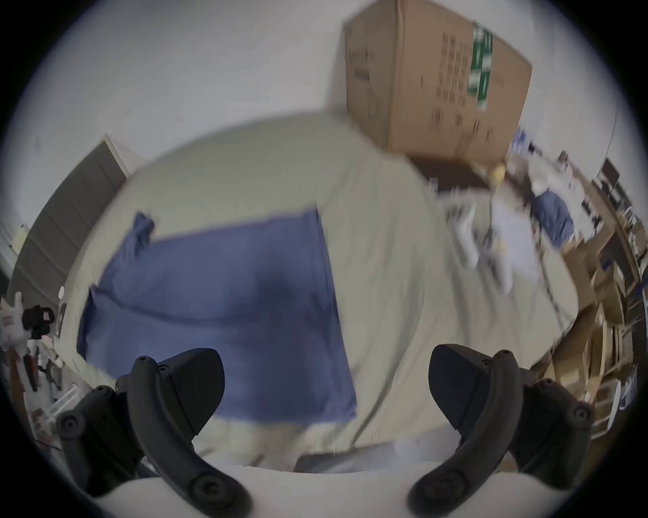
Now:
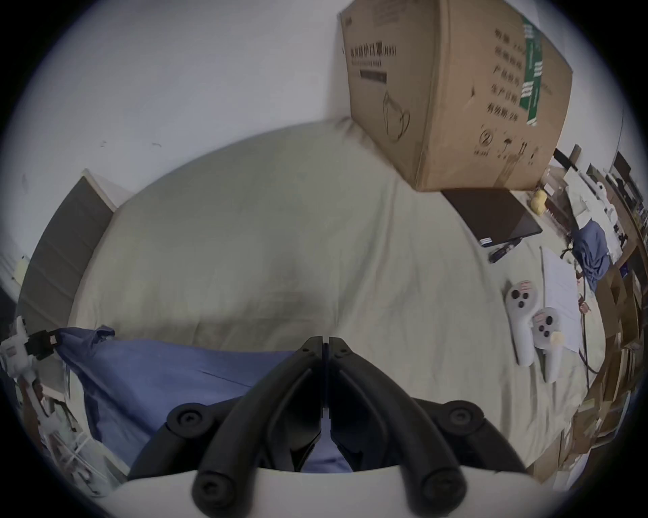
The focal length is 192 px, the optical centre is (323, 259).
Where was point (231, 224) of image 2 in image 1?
[249, 167]
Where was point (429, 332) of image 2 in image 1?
[382, 219]
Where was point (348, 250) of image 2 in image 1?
[330, 178]
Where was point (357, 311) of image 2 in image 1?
[333, 205]
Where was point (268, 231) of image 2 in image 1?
[277, 169]
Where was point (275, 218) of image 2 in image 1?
[282, 163]
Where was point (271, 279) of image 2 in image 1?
[277, 192]
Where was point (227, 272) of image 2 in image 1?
[245, 191]
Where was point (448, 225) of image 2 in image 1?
[404, 171]
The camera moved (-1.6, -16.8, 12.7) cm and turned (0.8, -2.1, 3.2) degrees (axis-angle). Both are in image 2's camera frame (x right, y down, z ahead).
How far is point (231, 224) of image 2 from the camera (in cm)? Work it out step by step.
In image 1: (249, 167)
Lens distortion: too large to triangulate
Estimated depth ≈ 36.2 cm
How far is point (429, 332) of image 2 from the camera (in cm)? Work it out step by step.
In image 1: (382, 219)
Lens distortion: too large to triangulate
Estimated depth ≈ 21.0 cm
